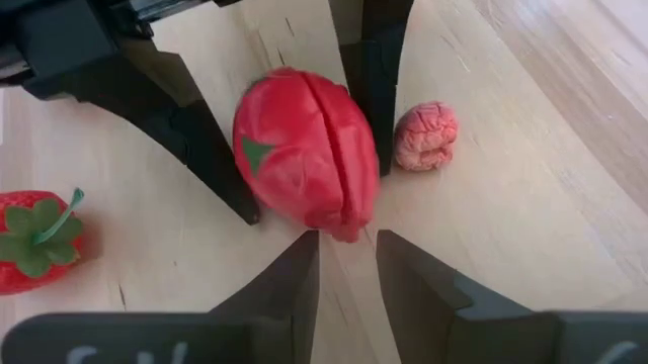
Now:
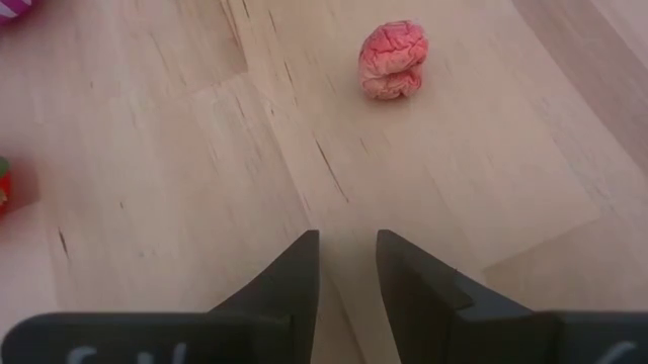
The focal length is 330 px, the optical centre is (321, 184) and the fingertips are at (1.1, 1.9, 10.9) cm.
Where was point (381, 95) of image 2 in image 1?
[414, 168]
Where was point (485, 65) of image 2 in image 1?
[511, 140]
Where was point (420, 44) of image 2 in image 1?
[452, 126]
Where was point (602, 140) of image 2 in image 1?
[630, 213]
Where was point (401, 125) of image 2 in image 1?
[431, 193]
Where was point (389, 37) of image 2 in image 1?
[423, 120]
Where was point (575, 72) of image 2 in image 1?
[599, 147]
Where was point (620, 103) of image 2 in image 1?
[645, 178]
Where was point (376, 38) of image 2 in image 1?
[411, 121]
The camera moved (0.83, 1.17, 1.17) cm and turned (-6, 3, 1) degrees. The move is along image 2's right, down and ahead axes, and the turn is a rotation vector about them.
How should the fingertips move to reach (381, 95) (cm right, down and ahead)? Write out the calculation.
Same point in image 1: (414, 168)
Lens distortion: small
Corrected for the turn = (414, 168) rotated by (6, -3, -1) degrees = (396, 132)
Shift in y = 132 - 95 = 37 px
Pixels from centre = 132 - 184 = -52 px
Depth = (focal length * move down - pixels from centre * move ahead) / shift = (330 * 1.17 - (-52) * 1.17) / 37 = (386.1 - (-60.84)) / 37 = 446.94 / 37 = 12.1 cm
Right of the camera = (x - centre x) * depth / focal length = (381 - 321) * 12.1 / 330 = 2.2 cm
Down from the camera = (y - centre y) * depth / focal length = (95 - 184) * 12.1 / 330 = -3.3 cm
From the fingertips = (right, down, depth) - fingertips = (2.2, -3.3, 12.1) - (1.1, 1.9, 10.9) = (1.1, -5.2, 1.2) cm
Between the fingers? no
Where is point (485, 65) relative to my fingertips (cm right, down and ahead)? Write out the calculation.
Same point in image 1: (511, 140)
Lens distortion: small
Corrected for the turn = (511, 140) rotated by (6, -3, -1) degrees = (491, 103)
Shift in y = 103 - 65 = 38 px
Pixels from centre = 103 - 184 = -81 px
Depth = (focal length * move down - pixels from centre * move ahead) / shift = (330 * 1.17 - (-81) * 1.17) / 38 = (386.1 - (-94.77)) / 38 = 480.87 / 38 = 12.7 cm
Right of the camera = (x - centre x) * depth / focal length = (485 - 321) * 12.7 / 330 = 6.3 cm
Down from the camera = (y - centre y) * depth / focal length = (65 - 184) * 12.7 / 330 = -4.6 cm
From the fingertips = (right, down, depth) - fingertips = (6.3, -4.6, 12.7) - (1.1, 1.9, 10.9) = (5.2, -6.5, 1.8) cm
Between the fingers? no
